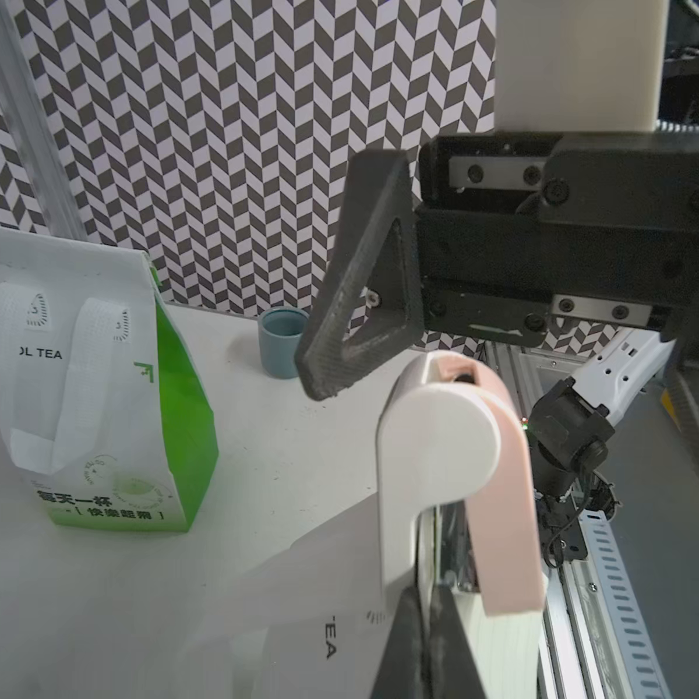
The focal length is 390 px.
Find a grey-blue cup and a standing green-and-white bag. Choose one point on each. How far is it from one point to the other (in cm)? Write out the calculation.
Grey-blue cup: at (282, 342), depth: about 53.8 cm
Standing green-and-white bag: at (99, 388), depth: about 29.3 cm
Offset across the image: about 7.8 cm
Depth offset = 53.8 - 29.3 = 24.5 cm
Distance = sqrt(offset across the image^2 + depth offset^2) = sqrt(7.8^2 + 24.5^2) = 25.7 cm
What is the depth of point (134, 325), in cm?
28.8
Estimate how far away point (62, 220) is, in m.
0.611
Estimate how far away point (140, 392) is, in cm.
30.4
